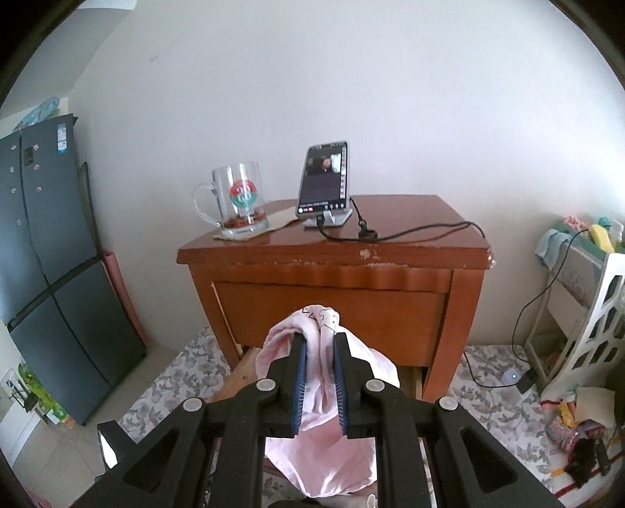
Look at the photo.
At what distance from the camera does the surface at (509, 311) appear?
Close to 62.5 centimeters.
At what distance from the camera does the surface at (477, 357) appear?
Close to 63.3 centimeters.
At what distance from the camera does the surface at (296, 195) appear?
Close to 68.5 centimeters.
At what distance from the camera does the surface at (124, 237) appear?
Close to 106.0 centimeters.
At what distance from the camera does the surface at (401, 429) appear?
Close to 5.3 centimeters.
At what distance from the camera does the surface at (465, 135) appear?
Close to 45.9 centimeters.
